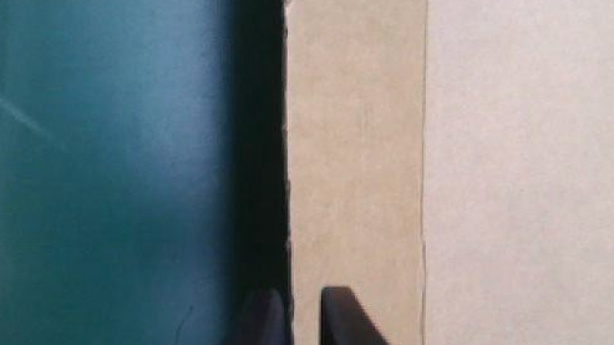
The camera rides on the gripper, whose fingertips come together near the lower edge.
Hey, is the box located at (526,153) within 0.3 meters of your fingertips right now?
yes
